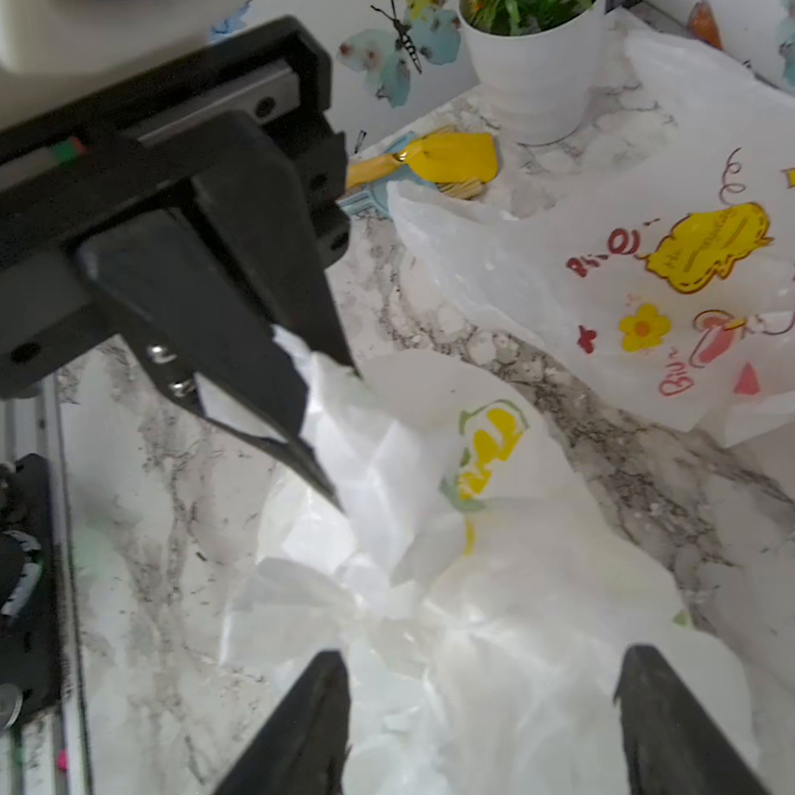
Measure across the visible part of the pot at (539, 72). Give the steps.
True size ≈ 11.4 cm
Edge pixels: (475, 72), (602, 54)
Apparent size = √((602 - 475)² + (72 - 54)²) = 128 px
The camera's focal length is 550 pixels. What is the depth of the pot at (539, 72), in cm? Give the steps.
Depth = focal length · true size / apparent size = 550 · 11.4 / 128 = 49.0 cm
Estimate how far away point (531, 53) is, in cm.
44.5
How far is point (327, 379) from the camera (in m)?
0.109
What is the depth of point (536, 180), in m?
0.521
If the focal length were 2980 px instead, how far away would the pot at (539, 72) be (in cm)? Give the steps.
Depth = focal length · true size / apparent size = 2980 · 11.4 / 128 = 265.4 cm
